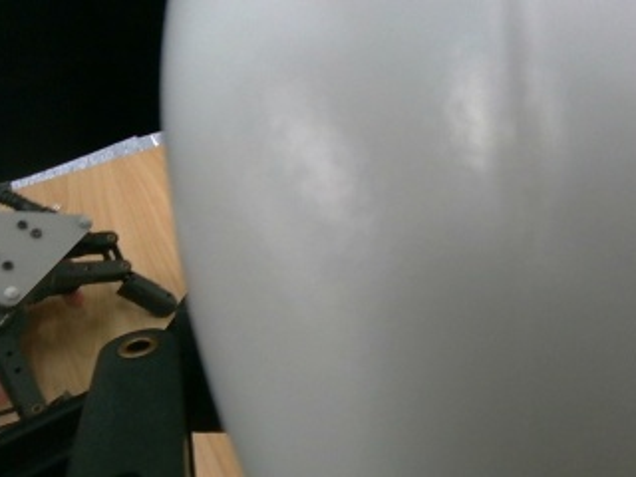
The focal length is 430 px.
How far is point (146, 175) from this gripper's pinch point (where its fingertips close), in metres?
0.383

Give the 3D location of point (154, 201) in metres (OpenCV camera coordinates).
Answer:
(-0.152, -0.034, 0.414)

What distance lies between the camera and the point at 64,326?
32.7cm

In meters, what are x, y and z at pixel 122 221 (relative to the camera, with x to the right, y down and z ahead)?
(-0.174, -0.015, 0.397)

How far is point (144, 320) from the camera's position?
327mm

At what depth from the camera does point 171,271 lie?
0.357m

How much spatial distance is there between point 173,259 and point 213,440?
6.07 inches

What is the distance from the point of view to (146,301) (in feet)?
1.034

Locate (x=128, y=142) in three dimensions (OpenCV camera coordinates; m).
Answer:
(-0.471, -0.240, 1.106)

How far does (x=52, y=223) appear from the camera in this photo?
9.00 inches

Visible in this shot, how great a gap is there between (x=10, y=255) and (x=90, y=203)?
8.46 inches

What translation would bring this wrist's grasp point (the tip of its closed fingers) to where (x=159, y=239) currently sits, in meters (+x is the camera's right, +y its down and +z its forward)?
(-0.152, -0.006, 0.270)

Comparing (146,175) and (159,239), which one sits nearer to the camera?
(159,239)

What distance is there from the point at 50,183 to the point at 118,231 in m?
0.107

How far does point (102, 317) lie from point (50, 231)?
0.124 m

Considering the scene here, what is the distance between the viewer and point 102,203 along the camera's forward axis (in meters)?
0.414

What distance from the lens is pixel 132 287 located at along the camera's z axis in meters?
0.310

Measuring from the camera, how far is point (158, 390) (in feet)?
0.217

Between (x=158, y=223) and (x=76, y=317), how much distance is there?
0.102 metres

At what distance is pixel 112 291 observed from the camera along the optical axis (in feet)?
1.137

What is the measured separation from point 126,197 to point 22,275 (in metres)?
0.214
